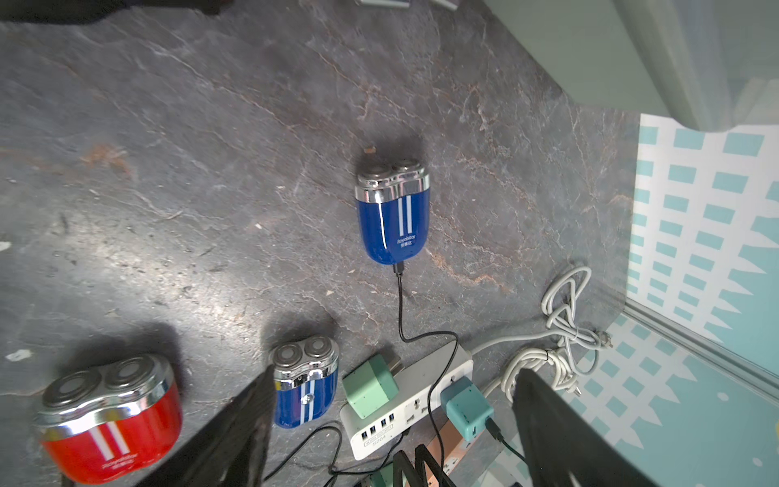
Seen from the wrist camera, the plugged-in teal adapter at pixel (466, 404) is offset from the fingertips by 0.081 m right.
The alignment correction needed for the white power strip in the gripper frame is 0.021 m left and 0.203 m down.
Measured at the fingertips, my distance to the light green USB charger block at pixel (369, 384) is 0.183 m.
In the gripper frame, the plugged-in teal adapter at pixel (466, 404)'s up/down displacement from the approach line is 0.202 m down.
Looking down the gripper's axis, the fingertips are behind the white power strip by 0.101 m.
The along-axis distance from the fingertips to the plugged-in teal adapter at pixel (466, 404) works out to 0.126 m.
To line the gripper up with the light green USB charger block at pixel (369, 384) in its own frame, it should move 0.022 m left and 0.145 m down.
